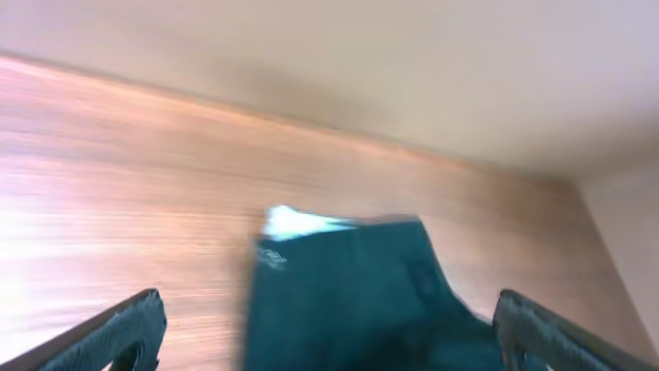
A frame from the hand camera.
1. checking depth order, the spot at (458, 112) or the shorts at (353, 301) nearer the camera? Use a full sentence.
Of the two, the spot at (458, 112) and the shorts at (353, 301), the one nearest the camera is the shorts at (353, 301).
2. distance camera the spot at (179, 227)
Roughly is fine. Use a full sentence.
The distance between the lens and the spot at (179, 227) is 13 inches.
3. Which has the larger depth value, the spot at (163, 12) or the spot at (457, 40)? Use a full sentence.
Of the spot at (163, 12) and the spot at (457, 40), the camera is farther from the spot at (457, 40).
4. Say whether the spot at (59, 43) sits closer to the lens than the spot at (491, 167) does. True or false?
true
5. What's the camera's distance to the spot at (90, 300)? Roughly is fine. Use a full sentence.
The camera sees the spot at (90, 300) at a depth of 10 inches.
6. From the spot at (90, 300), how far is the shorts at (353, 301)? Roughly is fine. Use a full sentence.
The actual distance between the spot at (90, 300) and the shorts at (353, 301) is close to 10 inches.
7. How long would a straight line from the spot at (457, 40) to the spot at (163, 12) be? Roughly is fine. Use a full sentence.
The distance of the spot at (457, 40) from the spot at (163, 12) is about 10 inches.
